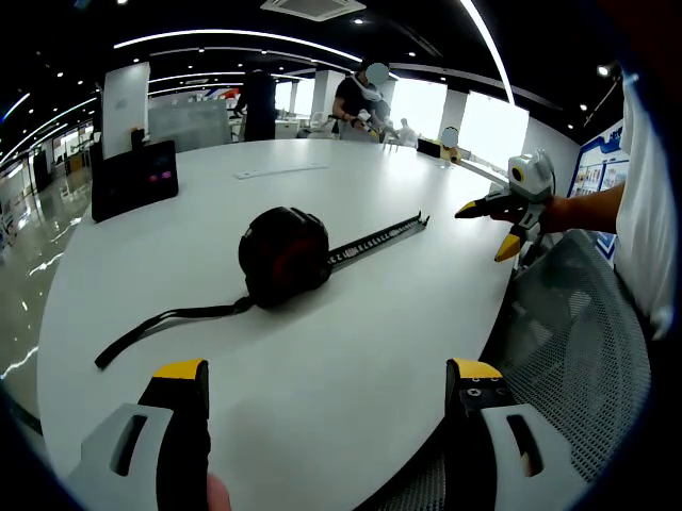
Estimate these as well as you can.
depth reading for the case at (282, 252) (cm) ... 18
closest between the point at (477, 245) and the point at (407, 261) ... point at (407, 261)
the case at (282, 252) distance from the point at (477, 245) (cm) ... 40
the point at (477, 374) → the point at (221, 214) length (cm) ... 40
the point at (221, 214) z distance from camera (cm) ... 35
the point at (367, 211) distance from the point at (407, 261) (cm) ... 16
direct distance the point at (441, 94)–the point at (455, 111) (cm) ... 58
depth offset the point at (455, 111) relative to the point at (477, 374) (cm) ... 394
